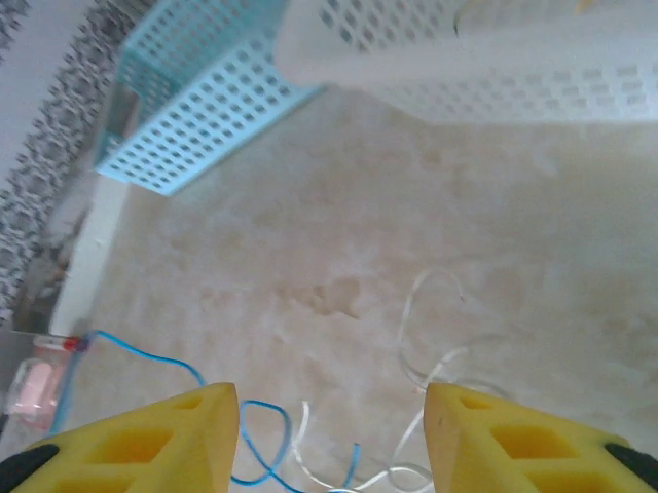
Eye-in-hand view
<question>Which one is closer to the lens, the spot at column 323, row 168 or the spot at column 315, row 24, in this image?</question>
<answer>spot at column 315, row 24</answer>
<question>Report the depth value at the spot at column 228, row 448. I need it in centimeters.</question>
<answer>8.6</answer>
<question>What distance separates the spot at column 286, row 91 from the camera, in centimeters?</question>
<answer>34.9</answer>
<question>depth from camera for the spot at column 341, row 91
I need it in centimeters.</question>
<answer>33.8</answer>
<question>Quick one: depth of the spot at column 297, row 277, in centimeters?</question>
<answer>29.7</answer>
<question>Find the depth of the spot at column 291, row 262. I need it in centimeters.</question>
<answer>30.7</answer>
